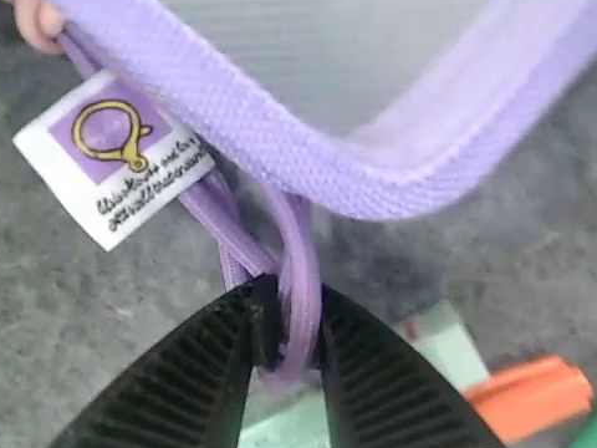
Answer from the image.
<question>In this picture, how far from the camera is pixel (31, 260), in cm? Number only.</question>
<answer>14</answer>
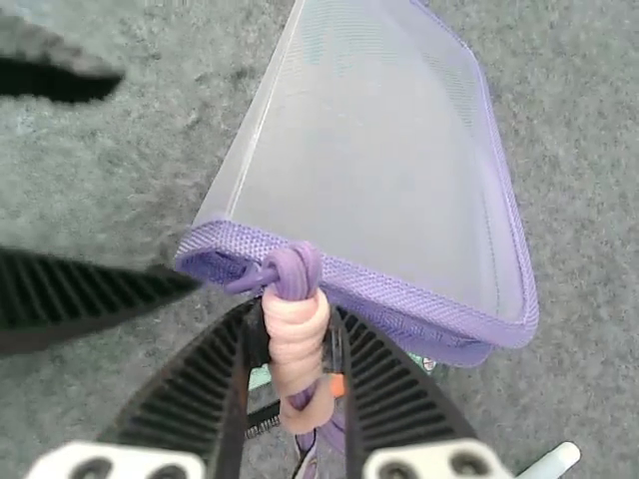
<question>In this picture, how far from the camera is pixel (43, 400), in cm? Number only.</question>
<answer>21</answer>
